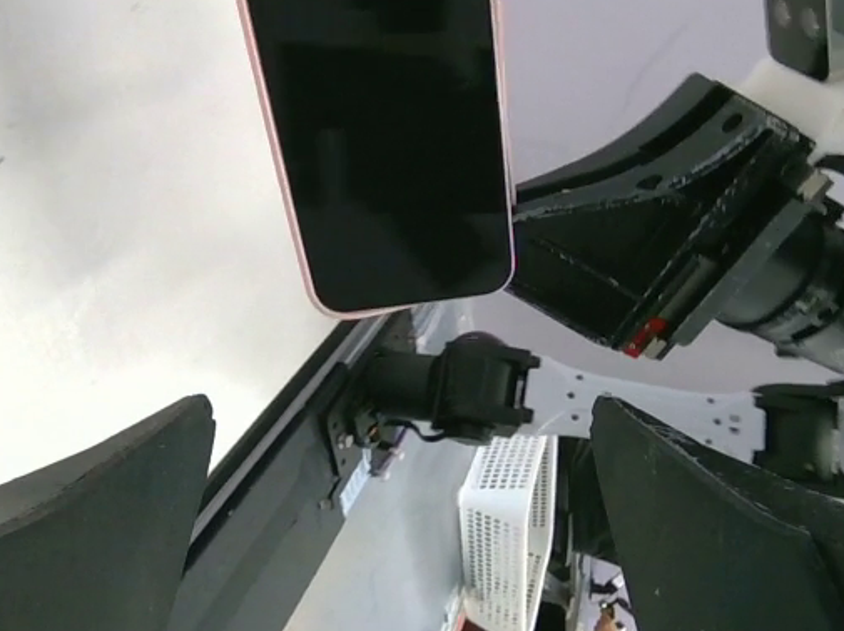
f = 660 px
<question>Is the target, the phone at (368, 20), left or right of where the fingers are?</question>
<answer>left</answer>
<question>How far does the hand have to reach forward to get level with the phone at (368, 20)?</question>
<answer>0.122 m</answer>
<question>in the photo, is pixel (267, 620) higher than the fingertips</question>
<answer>no</answer>
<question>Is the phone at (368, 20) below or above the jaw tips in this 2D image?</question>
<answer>above</answer>
